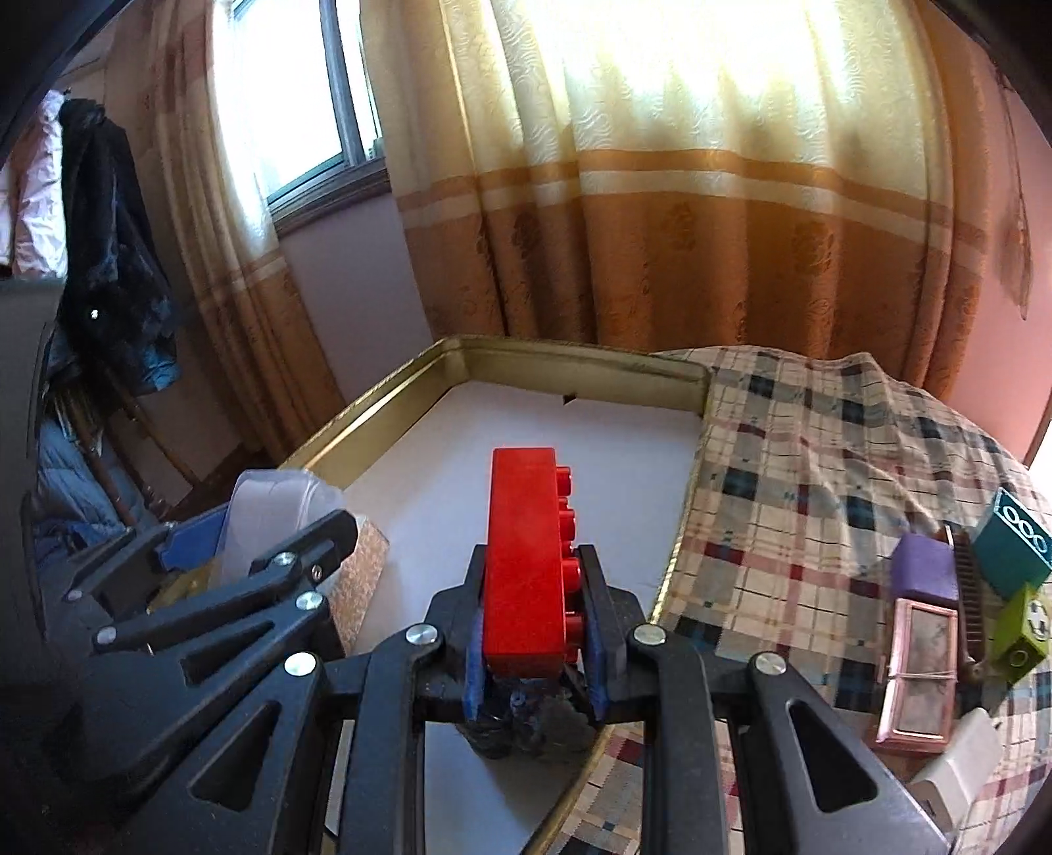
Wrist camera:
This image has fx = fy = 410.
Side to side, the width of the long red toy brick is about 2.4 cm.
Between the long red toy brick and the patterned box, the greater distance from the camera belongs to the patterned box.
Along the camera's viewing axis, the plaid cloth is 21.0 cm out.
